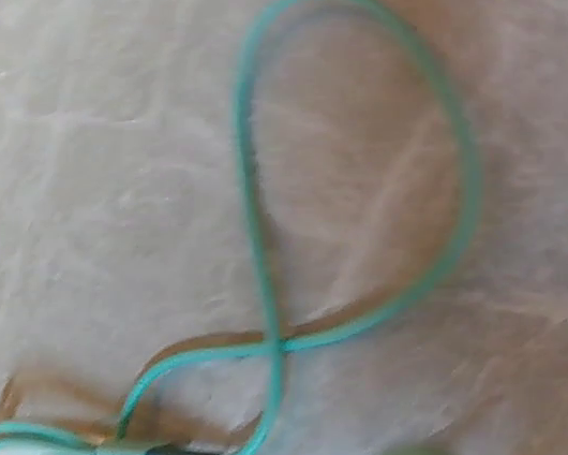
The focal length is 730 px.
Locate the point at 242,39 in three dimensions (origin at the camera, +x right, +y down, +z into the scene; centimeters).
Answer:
(-1.3, -5.6, 20.9)

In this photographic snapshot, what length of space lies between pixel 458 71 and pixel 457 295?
53 mm

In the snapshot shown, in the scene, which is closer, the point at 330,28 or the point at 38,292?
the point at 330,28

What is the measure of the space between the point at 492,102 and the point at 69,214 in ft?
0.518

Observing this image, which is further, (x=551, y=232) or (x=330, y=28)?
(x=330, y=28)

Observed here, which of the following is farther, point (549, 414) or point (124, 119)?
point (124, 119)

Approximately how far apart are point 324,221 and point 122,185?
0.083 metres

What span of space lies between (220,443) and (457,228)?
0.091 metres

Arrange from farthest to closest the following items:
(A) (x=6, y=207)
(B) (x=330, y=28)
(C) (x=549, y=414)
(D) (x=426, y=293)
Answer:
(A) (x=6, y=207) → (B) (x=330, y=28) → (D) (x=426, y=293) → (C) (x=549, y=414)

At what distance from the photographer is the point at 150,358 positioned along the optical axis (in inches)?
8.53

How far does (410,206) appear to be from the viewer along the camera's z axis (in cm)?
16.8

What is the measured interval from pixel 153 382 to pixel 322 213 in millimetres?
77

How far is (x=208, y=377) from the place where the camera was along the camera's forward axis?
0.201 m

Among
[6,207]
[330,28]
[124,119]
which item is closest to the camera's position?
[330,28]

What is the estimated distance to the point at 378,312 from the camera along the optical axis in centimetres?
16.9

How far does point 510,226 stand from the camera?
0.152 meters

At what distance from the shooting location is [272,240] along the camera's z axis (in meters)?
0.192

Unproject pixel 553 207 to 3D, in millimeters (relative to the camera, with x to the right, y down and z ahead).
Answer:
(57, -5, 146)

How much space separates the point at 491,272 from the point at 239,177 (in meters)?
0.079

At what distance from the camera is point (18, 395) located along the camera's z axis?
0.865ft

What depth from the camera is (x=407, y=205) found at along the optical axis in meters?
0.169

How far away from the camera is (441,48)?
0.168m

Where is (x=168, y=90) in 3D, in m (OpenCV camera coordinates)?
(-0.037, -0.044, 0.226)
